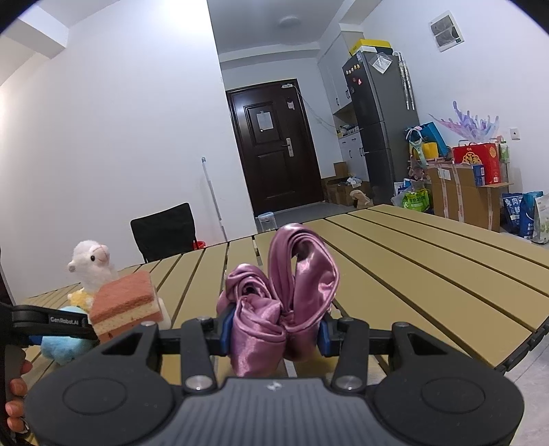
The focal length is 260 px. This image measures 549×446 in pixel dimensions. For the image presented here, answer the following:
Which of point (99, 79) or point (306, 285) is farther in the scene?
point (99, 79)

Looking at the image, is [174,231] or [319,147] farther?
[319,147]

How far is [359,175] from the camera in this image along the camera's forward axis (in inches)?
137.68

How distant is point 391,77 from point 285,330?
2.929 metres

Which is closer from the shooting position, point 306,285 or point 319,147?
point 306,285

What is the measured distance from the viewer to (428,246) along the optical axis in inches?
11.98

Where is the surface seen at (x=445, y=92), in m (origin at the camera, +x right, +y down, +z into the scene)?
(1.585, -1.447, 1.646)

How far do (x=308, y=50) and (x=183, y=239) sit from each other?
384.8 cm

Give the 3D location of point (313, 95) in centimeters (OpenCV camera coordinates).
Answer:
(61.4, -251.8, 363.4)

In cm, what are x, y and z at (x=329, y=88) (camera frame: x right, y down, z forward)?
(86.0, -253.7, 341.8)

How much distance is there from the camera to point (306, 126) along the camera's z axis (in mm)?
3763

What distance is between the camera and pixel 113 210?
158.9 cm

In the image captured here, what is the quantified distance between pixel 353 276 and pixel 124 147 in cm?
185.3

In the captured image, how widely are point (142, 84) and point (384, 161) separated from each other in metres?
2.337

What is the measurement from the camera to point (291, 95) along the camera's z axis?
11.827 feet

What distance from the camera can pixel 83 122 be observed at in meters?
1.378

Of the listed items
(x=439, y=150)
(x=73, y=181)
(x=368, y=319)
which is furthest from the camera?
(x=439, y=150)

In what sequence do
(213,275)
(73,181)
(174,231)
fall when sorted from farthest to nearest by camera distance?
(73,181)
(174,231)
(213,275)

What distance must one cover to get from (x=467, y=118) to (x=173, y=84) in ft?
7.851

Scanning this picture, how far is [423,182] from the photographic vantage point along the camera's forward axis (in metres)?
2.089

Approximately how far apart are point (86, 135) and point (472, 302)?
7.338 ft

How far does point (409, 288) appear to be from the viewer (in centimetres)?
22.5

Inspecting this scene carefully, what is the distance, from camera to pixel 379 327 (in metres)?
0.185
